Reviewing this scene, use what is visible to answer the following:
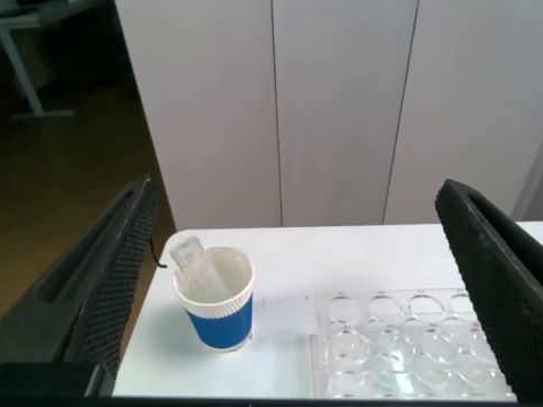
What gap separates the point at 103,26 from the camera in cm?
309.0

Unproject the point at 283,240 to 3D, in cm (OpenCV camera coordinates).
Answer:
(1.6, 5.0, 50.3)

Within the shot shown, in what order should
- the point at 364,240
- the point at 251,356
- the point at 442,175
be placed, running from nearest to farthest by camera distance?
the point at 251,356 < the point at 364,240 < the point at 442,175

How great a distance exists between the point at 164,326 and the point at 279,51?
866mm

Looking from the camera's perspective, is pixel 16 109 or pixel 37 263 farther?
pixel 16 109

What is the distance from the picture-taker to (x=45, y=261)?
161.8cm

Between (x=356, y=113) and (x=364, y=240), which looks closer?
(x=364, y=240)

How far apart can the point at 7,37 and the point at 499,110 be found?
3308 mm

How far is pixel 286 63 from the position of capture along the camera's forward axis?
3.486 feet

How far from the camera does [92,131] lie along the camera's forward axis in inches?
102.89

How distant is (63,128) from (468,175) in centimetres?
271.8

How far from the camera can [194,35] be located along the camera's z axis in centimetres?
94.9

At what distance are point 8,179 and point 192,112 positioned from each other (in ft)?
5.80

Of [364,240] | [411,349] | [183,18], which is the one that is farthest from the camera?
[183,18]

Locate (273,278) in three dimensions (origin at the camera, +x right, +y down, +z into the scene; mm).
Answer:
(2, 92, 449)

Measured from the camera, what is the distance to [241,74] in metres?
1.05

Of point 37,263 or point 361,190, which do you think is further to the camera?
point 37,263

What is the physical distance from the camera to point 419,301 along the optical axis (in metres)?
0.33

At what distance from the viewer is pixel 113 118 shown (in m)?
2.76

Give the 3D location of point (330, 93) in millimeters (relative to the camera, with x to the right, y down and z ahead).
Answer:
(184, -342, 1135)

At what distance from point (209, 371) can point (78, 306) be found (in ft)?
1.06

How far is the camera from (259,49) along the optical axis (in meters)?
1.02

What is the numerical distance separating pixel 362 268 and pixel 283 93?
0.78 metres
